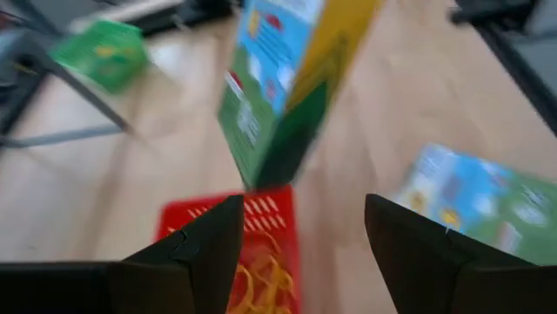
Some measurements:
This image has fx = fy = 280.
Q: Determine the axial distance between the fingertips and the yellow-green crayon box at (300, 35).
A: Roughly 2.1 cm.
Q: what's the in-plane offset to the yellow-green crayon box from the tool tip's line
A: Left: 0.3 cm, up: 6.3 cm.
